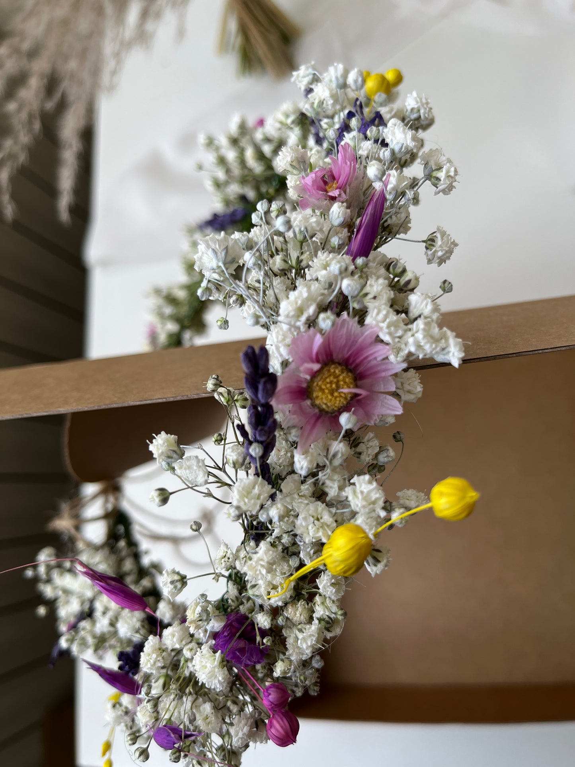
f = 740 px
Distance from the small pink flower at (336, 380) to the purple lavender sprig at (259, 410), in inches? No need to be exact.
1 inch
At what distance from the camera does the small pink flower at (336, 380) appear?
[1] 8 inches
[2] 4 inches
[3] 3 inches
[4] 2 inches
1
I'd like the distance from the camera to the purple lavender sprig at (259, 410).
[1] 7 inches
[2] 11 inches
1
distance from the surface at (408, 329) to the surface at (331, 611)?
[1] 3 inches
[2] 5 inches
1
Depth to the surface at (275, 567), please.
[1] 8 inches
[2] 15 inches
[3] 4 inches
1
